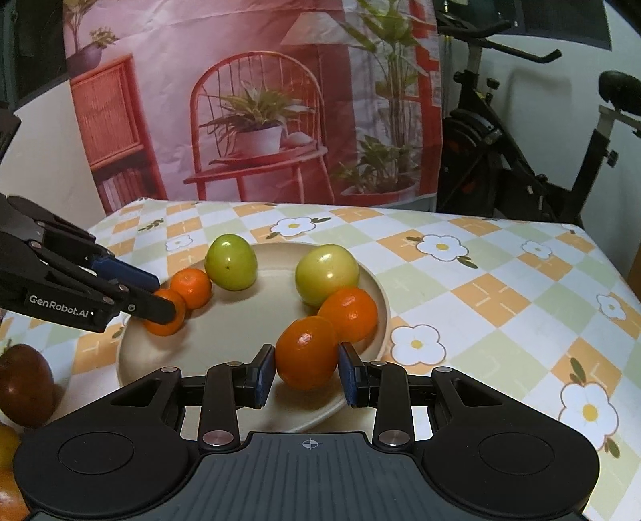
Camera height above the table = 15.6 centimetres
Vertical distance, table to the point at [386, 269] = 0.0 centimetres
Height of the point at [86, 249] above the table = 9.2 centimetres
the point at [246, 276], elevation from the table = 2.2 centimetres
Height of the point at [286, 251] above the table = 2.1 centimetres
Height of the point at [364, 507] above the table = 10.3 centimetres
